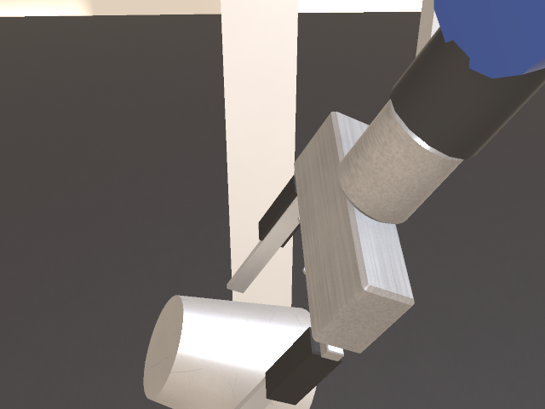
**What distance is the cup @ (218,351) from the camera at?**
369 millimeters

**Determine whether the point at (197,356) is positioned at a distance of less than 200 millimeters from the camera. Return a boolean.**
false

**Figure out whether the point at (37,199) or the point at (249,280) is nearer the camera.**
the point at (249,280)

**Could you estimate how much farther the point at (428,35) is from the camera than the point at (29,191)?**
440 millimeters

**How far is the point at (249,280) from the cup @ (218,351)?**
63 millimeters

**The point at (276,391) or the point at (239,280): which one is farther away from the camera?**
the point at (239,280)

**The point at (239,280) is how far from the point at (37,199)?**
2137 millimeters

